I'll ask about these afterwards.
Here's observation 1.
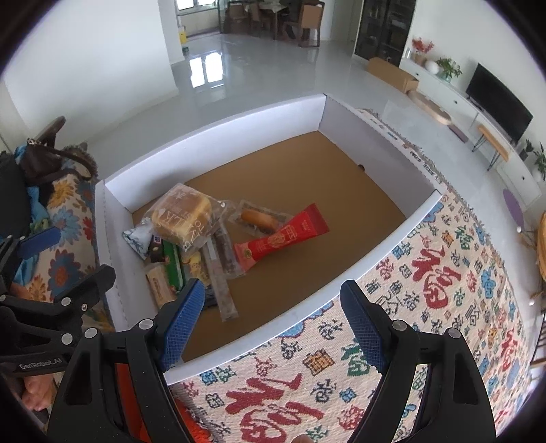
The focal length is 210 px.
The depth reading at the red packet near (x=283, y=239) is 11 inches.
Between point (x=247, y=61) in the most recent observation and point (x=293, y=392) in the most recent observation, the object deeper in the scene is point (x=247, y=61) in the most recent observation.
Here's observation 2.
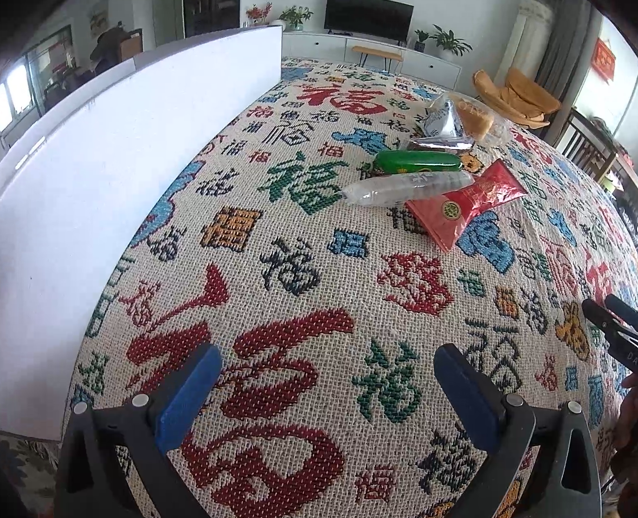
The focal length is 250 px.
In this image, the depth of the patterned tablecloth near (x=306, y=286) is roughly 5 inches.
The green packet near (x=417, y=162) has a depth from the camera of 7 inches.
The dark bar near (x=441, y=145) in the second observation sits 8 inches from the camera.
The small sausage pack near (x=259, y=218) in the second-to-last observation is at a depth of 12 inches.
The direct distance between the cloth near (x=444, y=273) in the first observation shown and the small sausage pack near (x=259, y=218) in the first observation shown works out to 14 inches.
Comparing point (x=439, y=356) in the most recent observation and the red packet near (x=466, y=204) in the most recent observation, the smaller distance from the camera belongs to point (x=439, y=356) in the most recent observation.
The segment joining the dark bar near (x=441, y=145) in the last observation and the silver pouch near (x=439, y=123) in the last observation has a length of 2 inches.
